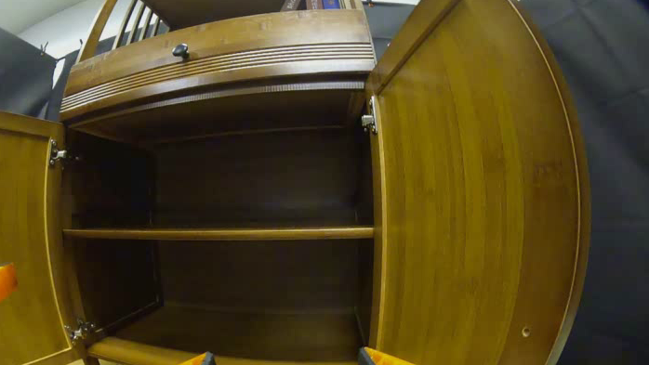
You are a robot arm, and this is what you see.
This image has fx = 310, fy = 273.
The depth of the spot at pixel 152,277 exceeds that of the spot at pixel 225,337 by 14 cm.
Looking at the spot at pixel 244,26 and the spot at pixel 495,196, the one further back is the spot at pixel 244,26.
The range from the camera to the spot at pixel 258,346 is 53 cm.
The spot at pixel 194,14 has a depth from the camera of 83 cm.
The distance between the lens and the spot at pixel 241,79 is 41 cm.
